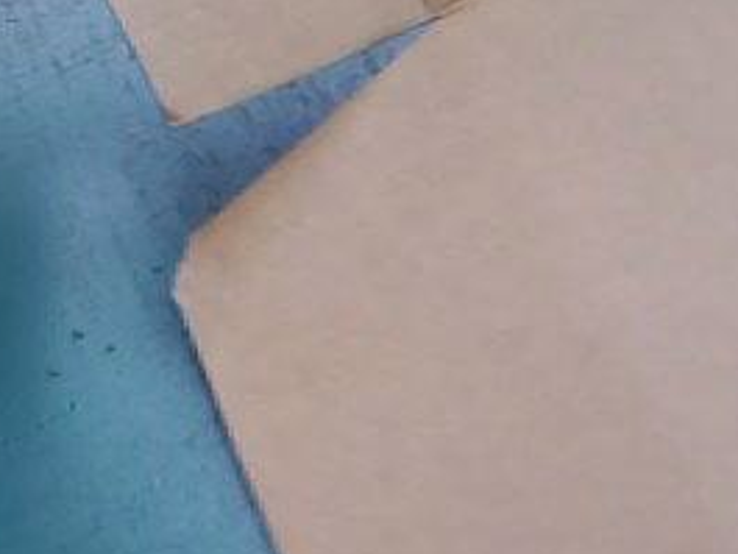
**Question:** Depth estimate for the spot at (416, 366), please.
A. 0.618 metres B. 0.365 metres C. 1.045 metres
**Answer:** B

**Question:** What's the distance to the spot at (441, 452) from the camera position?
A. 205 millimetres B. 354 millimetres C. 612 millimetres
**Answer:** B

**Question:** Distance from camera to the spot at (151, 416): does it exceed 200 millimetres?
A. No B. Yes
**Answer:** B

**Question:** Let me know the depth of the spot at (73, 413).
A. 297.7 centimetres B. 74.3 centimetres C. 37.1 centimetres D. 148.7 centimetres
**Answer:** C

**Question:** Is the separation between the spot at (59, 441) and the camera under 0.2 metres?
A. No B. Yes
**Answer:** A

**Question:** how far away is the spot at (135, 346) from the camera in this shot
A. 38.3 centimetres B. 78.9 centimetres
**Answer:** A

